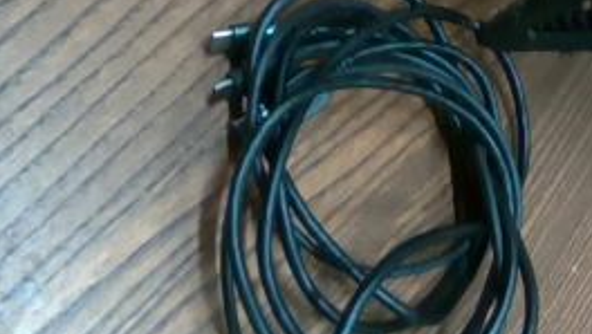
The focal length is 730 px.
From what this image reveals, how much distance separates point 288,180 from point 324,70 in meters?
0.041

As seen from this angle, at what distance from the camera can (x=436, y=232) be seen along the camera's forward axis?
264 millimetres

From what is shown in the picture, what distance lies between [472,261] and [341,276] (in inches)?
2.11

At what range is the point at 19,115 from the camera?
0.217 metres

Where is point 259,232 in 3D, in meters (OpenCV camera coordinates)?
(-0.012, 0.021, 0.235)

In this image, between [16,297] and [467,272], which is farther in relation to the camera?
[467,272]

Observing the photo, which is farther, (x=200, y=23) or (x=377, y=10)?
(x=377, y=10)

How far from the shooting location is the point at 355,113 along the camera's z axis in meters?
0.275

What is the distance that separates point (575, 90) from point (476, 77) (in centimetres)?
7.1

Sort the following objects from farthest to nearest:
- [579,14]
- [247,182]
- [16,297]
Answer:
[579,14]
[247,182]
[16,297]

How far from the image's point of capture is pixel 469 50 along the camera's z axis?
30.8cm

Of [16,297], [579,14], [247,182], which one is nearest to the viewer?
[16,297]

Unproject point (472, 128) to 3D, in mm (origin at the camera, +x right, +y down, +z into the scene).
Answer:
(67, -14, 278)

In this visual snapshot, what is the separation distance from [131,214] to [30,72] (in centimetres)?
5.3

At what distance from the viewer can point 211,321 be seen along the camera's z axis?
9.12 inches

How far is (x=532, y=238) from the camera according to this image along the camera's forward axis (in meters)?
0.303

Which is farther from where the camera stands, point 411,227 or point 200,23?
point 411,227

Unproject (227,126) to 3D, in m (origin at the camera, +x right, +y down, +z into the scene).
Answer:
(-0.023, -0.014, 0.249)

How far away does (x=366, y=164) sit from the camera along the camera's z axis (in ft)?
0.894

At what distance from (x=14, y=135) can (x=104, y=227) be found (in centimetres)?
3.8

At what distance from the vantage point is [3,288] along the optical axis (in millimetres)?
205

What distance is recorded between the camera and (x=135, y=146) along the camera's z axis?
0.762ft

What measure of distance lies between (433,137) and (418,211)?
3.2cm
